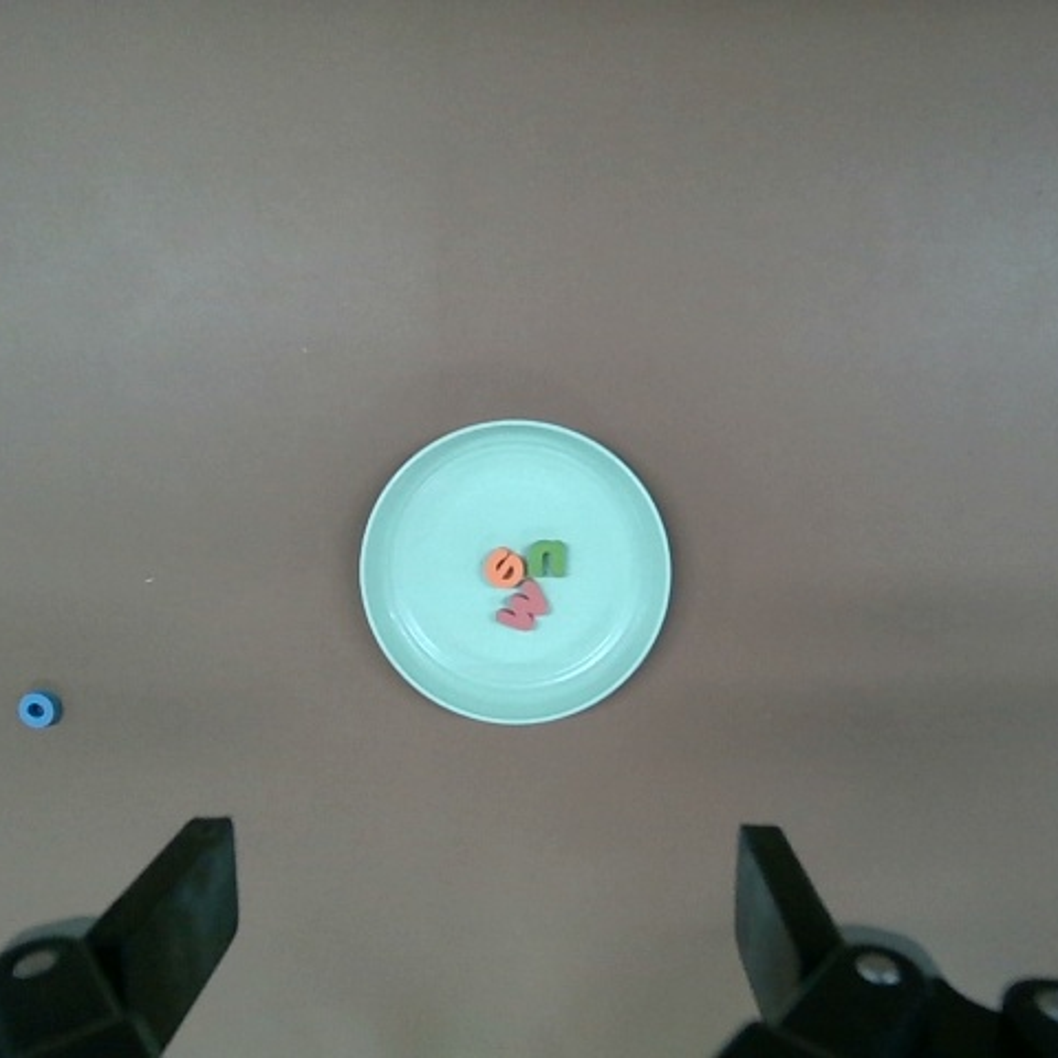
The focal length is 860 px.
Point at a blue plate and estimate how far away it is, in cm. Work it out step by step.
Location: (492, 486)
Edges: (360, 573), (668, 573)
Apparent size = 668 - 360 = 308 px
Actual size: about 19.8 cm
Distance from the camera = focal length * actual size / apparent size = 860 * 19.8 / 308 = 55.3 cm
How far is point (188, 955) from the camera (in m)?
0.130
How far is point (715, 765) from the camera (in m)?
0.590
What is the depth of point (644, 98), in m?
0.521
